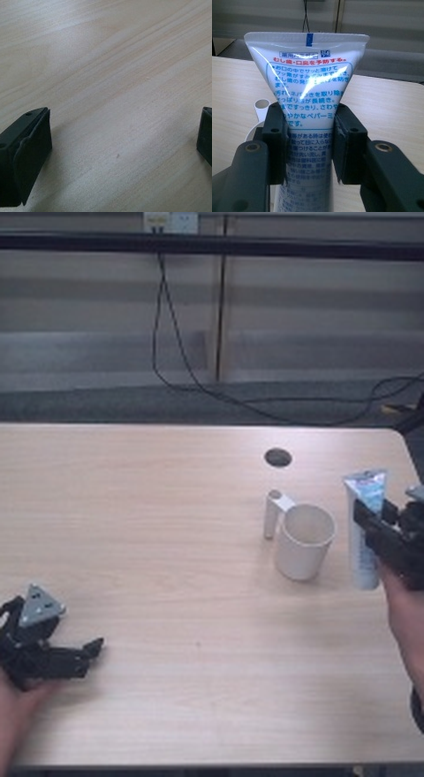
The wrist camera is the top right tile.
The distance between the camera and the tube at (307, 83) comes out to 8.9 centimeters.
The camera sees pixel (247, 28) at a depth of 146.9 centimeters.
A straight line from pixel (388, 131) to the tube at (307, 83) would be 31.2 centimeters long.
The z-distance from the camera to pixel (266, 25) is 143.2 centimeters.
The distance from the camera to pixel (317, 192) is 9.1 centimeters.
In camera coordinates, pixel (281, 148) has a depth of 7.5 centimeters.
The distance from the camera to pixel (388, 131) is 36.6 centimeters.
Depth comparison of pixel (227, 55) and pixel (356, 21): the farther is pixel (227, 55).
